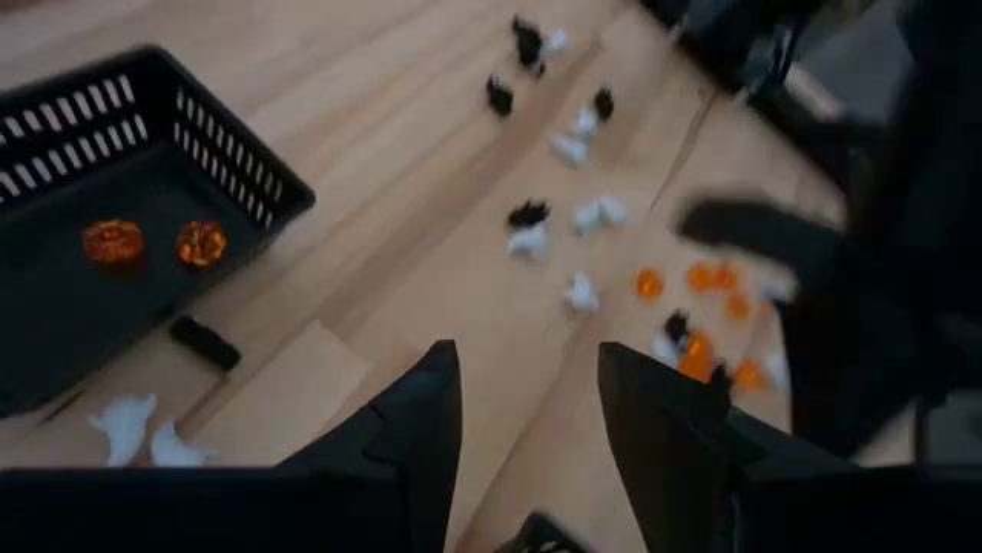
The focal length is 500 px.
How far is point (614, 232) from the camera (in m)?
0.408
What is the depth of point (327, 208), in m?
0.308
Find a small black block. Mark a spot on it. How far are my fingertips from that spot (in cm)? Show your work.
Where the fingertips would meet: pixel (540, 368), depth ≈ 11.0 cm
Small black block: pixel (203, 341), depth ≈ 23.8 cm
Ahead = object depth − fingertip depth = 23.8 − 11.0 = 12.8 cm
Right of the fingertips ≈ -15.0 cm
Down from the fingertips ≈ 1.0 cm
Total distance = √(ahead² + right² + down²) = √(12.8² + (-15.0)² + 1.0²) = 19.7 cm
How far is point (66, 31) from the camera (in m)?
0.282
